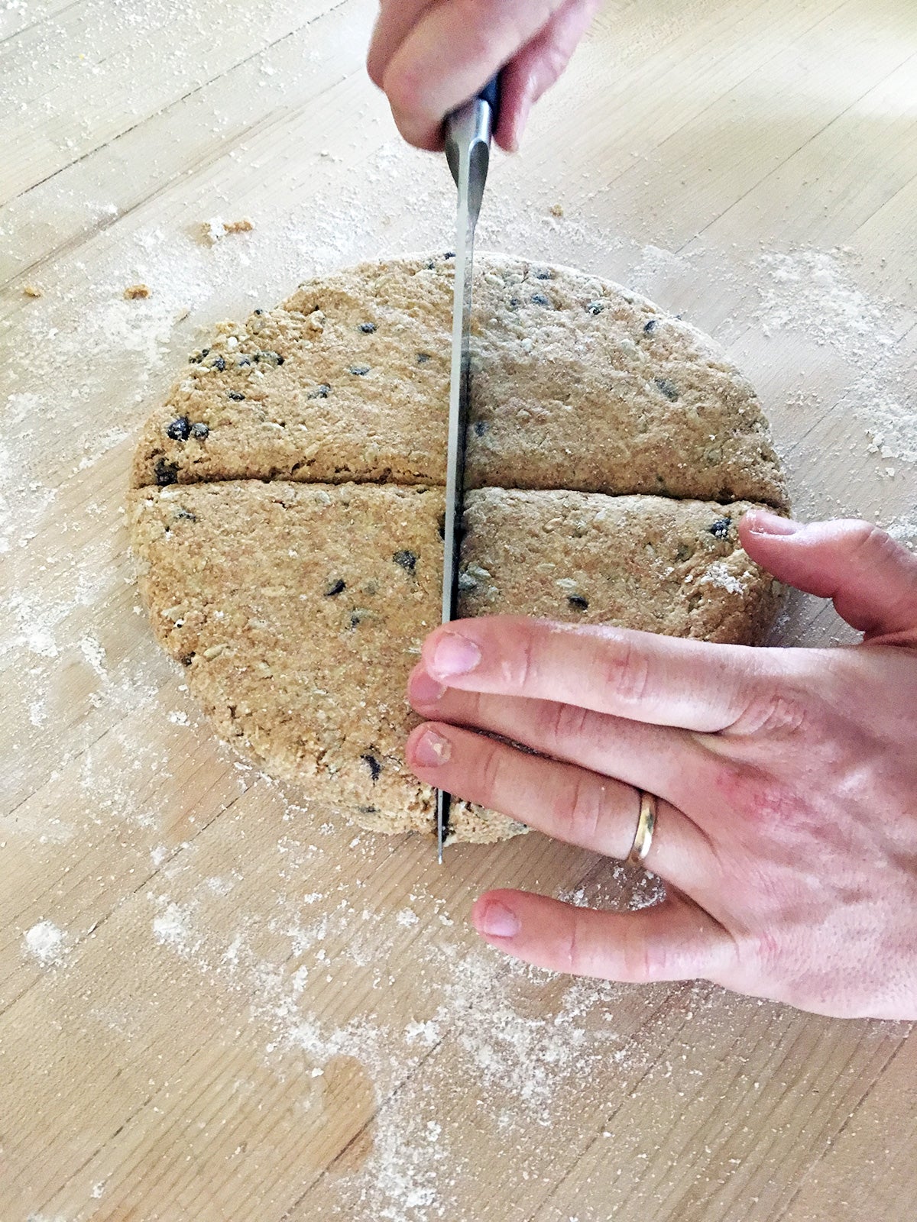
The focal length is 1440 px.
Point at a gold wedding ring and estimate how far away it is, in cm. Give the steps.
Position in the image: (643, 830)
Edge pixels: (636, 864), (649, 793)
Size in the image = √((649 − 636)² + (864 − 793)²) = 72 px
Physical size ≈ 1.9 cm
Depth = focal length × physical size ÷ size in the image = 1440 × 1.9 ÷ 72 = 38.0 cm
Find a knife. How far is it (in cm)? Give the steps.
Position in the image: (468, 180)
Edge pixels: (437, 858), (492, 82)
Size in the image = √((492 − 437)² + (858 − 82)²) = 778 px
Physical size ≈ 22.0 cm
Depth = focal length × physical size ÷ size in the image = 1440 × 22.0 ÷ 778 = 40.7 cm
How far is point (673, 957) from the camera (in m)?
0.371
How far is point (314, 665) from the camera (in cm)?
41.4
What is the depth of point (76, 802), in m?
0.434
